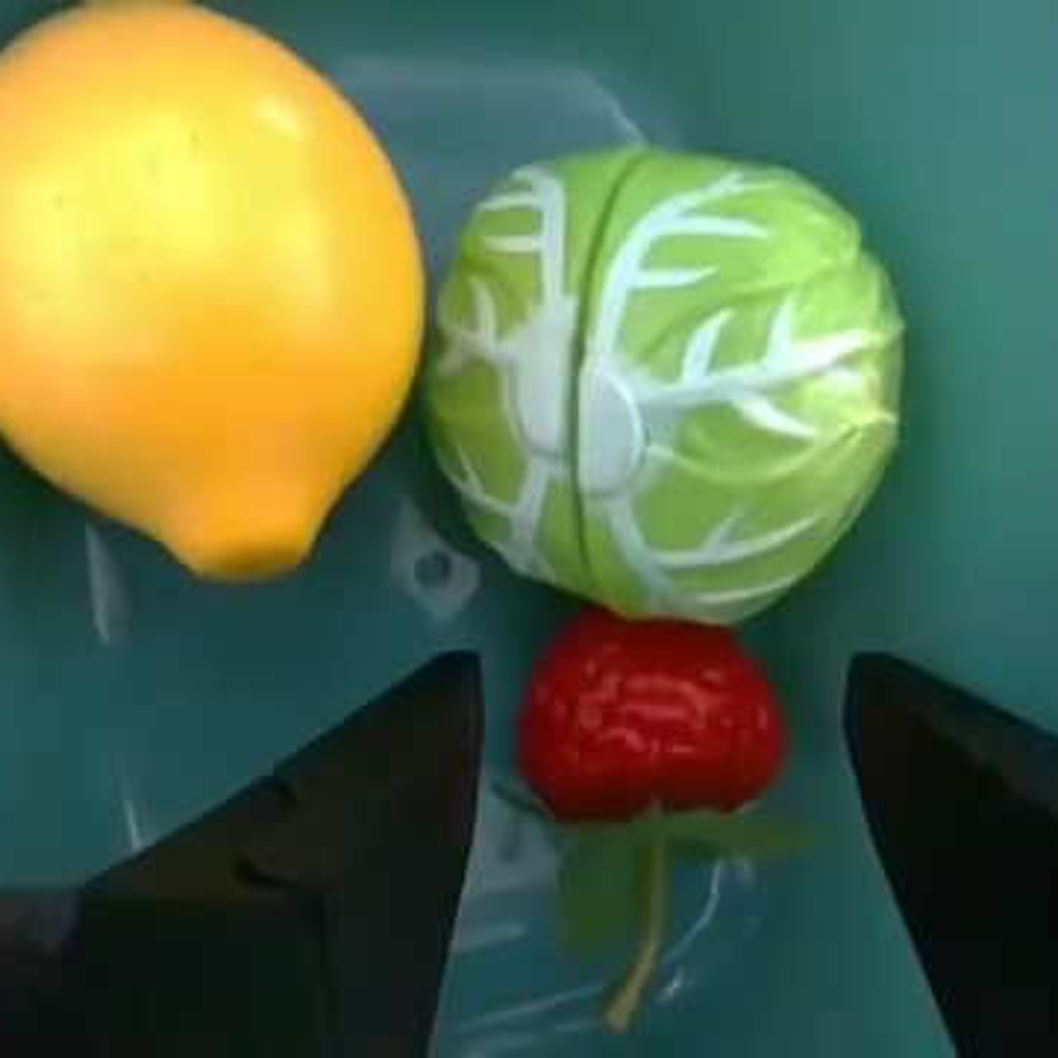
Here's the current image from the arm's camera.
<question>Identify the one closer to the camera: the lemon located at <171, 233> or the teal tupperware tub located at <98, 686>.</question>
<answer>The lemon, by the look of it.</answer>
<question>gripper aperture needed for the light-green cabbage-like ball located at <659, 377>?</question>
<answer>Just about 4.8 centimetres.</answer>
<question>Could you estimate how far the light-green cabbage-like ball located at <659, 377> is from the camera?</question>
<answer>Close to 9.1 centimetres.</answer>
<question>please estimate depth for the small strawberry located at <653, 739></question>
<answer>I'd estimate 10.7 centimetres.</answer>
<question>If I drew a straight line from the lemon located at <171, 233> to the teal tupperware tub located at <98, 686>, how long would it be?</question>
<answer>5.7 centimetres</answer>
